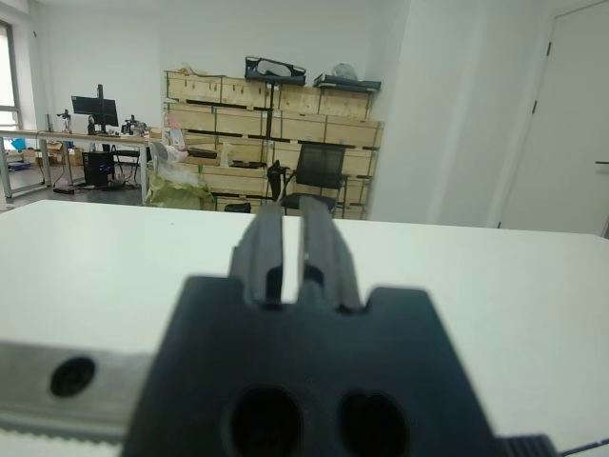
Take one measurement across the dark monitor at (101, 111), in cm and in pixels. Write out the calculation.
Actual span: about 47.3 cm
Endpoints: (73, 108), (117, 113)
Span in pixels = sqrt((117 - 73)^2 + (113 - 108)^2) = 44 px
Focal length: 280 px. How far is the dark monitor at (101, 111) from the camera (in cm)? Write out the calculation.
Distance = focal length * actual span / span in pixels = 280 * 47.3 / 44 = 301.0 cm
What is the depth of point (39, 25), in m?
3.160
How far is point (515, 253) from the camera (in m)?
0.542
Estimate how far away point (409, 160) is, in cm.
253.7
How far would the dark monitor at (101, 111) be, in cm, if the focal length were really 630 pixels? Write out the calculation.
Distance = focal length * actual span / span in pixels = 630 * 47.3 / 44 = 677.2 cm
